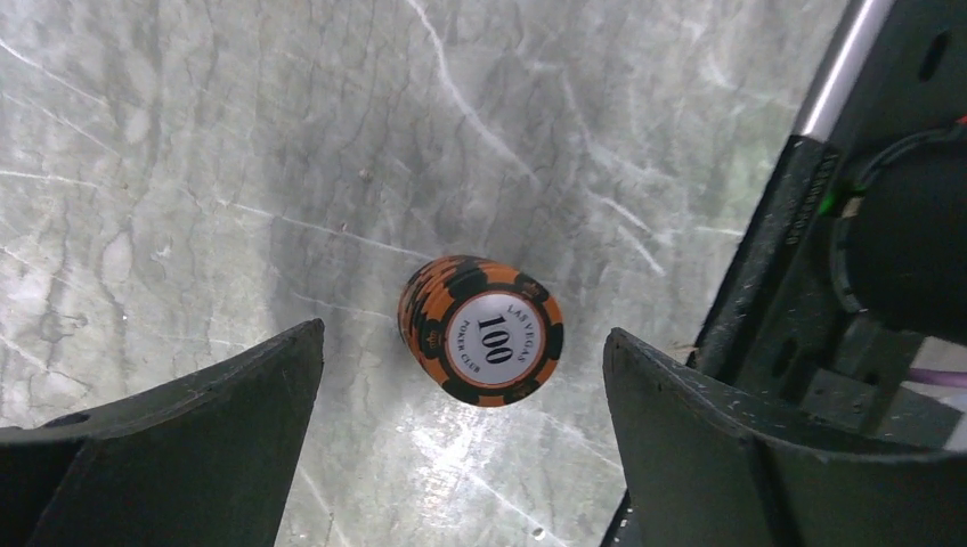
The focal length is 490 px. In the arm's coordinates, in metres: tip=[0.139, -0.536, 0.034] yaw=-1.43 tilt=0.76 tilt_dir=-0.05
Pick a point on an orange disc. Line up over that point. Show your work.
Orange disc: pixel (478, 313)
Where the gripper would land: (462, 334)
Offset right in the image ≈ 0.002 m
Offset up in the image ≈ 0.010 m
Image right, in the arm's axes = (cos(yaw), sin(yaw)) = (cos(-1.43), sin(-1.43)) = (0.140, -0.990)
Image up, in the arm's axes = (-sin(yaw), cos(yaw)) = (0.990, 0.140)
Move = offset right × image right + offset up × image up = 0.002 × (0.140, -0.990) + 0.010 × (0.990, 0.140) = (0.010, -0.001) m
Target = tip + move = (0.139, -0.536) + (0.010, -0.001) = (0.149, -0.537) m
Length of the move = √(0.010² + (-0.001)²) = 0.010 m
Lined up to begin with (within 0.02 m)? 0.010 < 0.02, so yes
